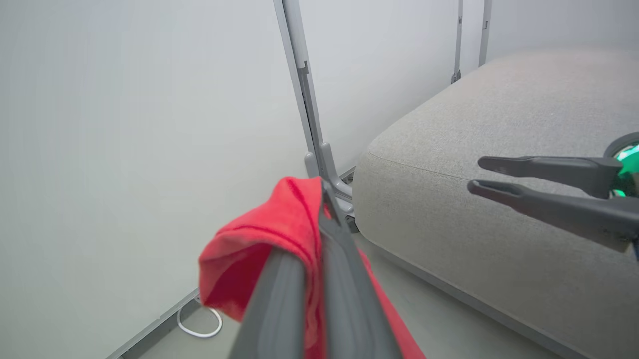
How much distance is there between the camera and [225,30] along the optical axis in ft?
1.66

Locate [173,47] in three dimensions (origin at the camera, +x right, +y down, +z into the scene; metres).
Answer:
(-0.277, -0.237, 0.452)

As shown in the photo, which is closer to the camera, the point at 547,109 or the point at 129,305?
the point at 547,109

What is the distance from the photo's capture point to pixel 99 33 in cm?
37.3

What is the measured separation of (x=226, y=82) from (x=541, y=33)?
1.28 metres

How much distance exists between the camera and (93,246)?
440 millimetres

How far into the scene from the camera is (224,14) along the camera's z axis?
0.50 metres

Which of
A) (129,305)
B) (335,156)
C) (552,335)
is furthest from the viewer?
(335,156)

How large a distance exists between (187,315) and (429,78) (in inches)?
52.91

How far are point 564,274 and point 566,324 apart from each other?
0.282 ft

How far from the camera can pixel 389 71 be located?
0.95 m

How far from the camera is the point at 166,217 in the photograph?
52.2cm

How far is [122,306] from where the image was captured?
19.75 inches

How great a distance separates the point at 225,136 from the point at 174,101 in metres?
0.13

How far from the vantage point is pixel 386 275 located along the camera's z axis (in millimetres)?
624

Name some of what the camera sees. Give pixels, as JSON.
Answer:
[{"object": "red clothing", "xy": [259, 249]}]

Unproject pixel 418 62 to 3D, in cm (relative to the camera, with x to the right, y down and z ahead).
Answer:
(44.4, -49.4, 108.4)

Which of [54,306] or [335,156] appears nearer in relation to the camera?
[54,306]
